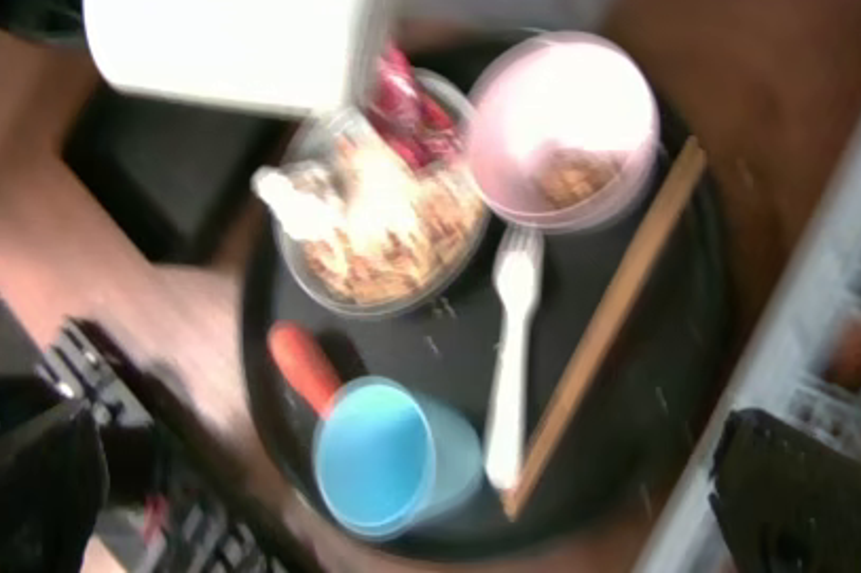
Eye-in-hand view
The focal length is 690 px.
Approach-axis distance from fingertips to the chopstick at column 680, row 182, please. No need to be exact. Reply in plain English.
Moving straight along its axis, the tool tip reaches the level of the chopstick after 30 centimeters.
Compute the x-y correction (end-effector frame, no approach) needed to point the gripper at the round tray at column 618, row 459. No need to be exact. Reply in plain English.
The sideways and vertical offset from the gripper's axis to the round tray at column 618, row 459 is 12 centimeters right and 22 centimeters down.
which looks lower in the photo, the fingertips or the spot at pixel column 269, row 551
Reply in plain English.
In the photo, the spot at pixel column 269, row 551 appears lower than the fingertips.
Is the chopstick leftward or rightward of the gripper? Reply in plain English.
The side of the gripper that the chopstick is on is the right.
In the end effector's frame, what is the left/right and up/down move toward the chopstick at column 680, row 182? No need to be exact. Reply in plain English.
The alignment correction needed for the chopstick at column 680, row 182 in the tool frame is 16 centimeters right and 9 centimeters down.
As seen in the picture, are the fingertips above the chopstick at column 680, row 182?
No.
